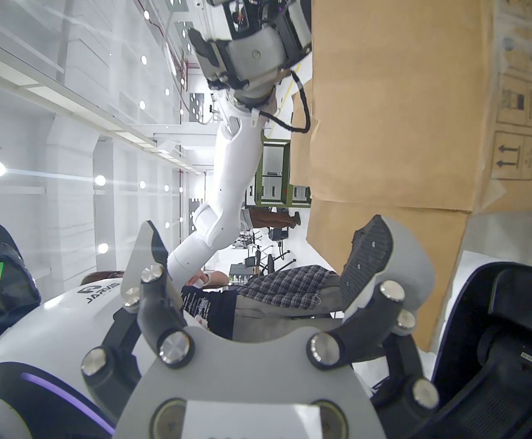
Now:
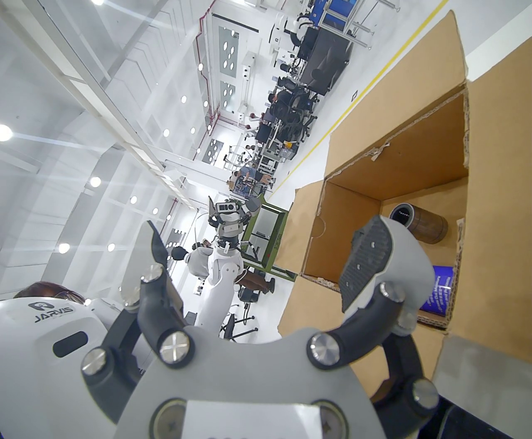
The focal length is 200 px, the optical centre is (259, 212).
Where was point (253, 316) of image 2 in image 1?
[289, 250]
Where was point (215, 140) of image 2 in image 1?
[194, 93]
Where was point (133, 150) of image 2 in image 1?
[119, 135]
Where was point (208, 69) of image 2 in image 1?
[156, 14]
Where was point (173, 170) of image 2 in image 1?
[166, 142]
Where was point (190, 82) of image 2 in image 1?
[143, 37]
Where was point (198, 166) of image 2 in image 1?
[188, 128]
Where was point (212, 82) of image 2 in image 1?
[165, 27]
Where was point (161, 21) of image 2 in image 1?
out of view
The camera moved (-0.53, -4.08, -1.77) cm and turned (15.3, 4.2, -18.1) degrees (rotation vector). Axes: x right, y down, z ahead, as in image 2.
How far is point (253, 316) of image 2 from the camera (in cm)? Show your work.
In image 1: (289, 250)
Lens distortion: small
Corrected for the turn = (289, 250) rotated by (-15.3, -4.2, 18.1) degrees = (253, 315)
Disparity in y = 315 - 316 = -1 px, too small to triangulate
Depth ≈ 335.9 cm
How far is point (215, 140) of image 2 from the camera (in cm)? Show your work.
In image 1: (194, 93)
Lens distortion: small
Corrected for the turn = (194, 93) rotated by (-15.3, -4.2, 18.1) degrees = (215, 140)
Disparity in x = 215 - 215 = 0 px, too small to triangulate
Depth ≈ 631.3 cm
